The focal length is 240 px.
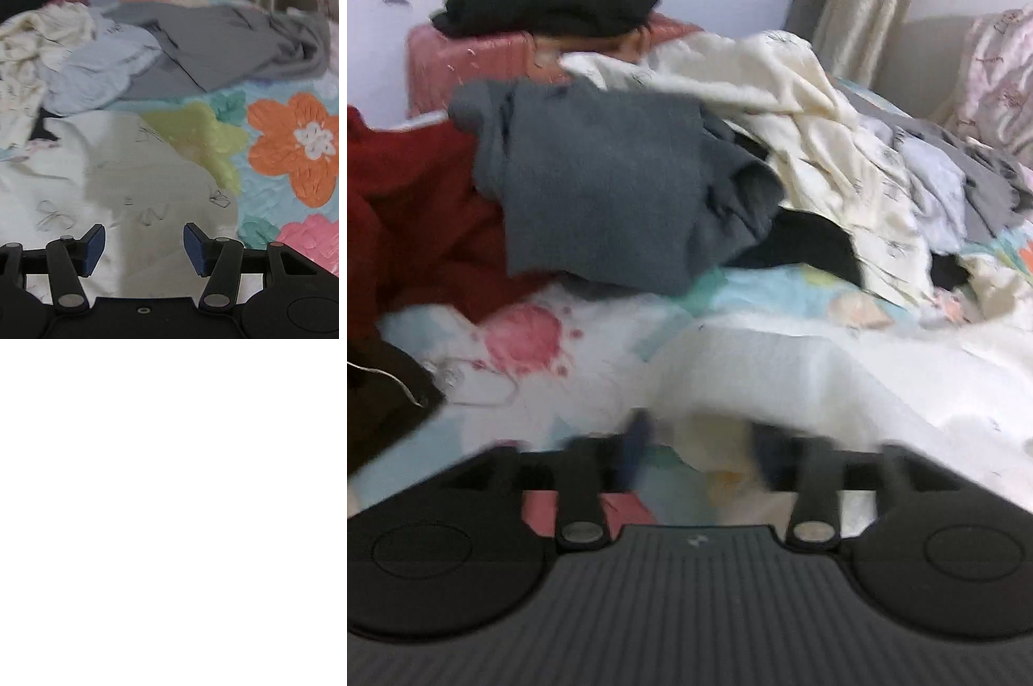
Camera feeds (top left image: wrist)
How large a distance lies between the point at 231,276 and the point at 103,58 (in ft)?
1.099

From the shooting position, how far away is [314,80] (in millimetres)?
337

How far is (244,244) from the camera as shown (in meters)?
0.215

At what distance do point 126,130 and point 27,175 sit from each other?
139 millimetres

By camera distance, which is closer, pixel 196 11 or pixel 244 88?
pixel 244 88

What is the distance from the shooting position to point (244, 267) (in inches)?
3.42

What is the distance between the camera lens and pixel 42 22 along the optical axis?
0.340 m

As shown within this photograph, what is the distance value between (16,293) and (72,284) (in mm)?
17

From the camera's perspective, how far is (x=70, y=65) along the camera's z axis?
12.39 inches

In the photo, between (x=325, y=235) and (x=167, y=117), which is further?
(x=167, y=117)

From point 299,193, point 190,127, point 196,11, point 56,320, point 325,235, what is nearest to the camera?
point 56,320

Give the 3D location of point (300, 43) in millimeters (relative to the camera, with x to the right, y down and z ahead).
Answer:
(220, -204, 323)

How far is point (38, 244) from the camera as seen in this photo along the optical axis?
22.8 cm

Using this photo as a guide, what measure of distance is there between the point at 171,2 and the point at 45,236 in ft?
1.811

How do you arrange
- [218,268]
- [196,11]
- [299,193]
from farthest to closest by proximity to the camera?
1. [196,11]
2. [299,193]
3. [218,268]

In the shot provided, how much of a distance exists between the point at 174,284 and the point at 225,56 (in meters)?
0.303

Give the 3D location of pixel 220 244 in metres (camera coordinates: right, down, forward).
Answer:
(0.021, 0.031, 0.096)

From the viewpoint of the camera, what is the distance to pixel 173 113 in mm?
313

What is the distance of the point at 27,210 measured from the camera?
24.9 cm

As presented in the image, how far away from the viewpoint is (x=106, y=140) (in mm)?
261

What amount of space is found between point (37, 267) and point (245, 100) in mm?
313

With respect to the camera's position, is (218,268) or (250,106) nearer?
(218,268)

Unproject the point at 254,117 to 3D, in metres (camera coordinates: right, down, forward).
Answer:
(0.111, -0.067, 0.300)
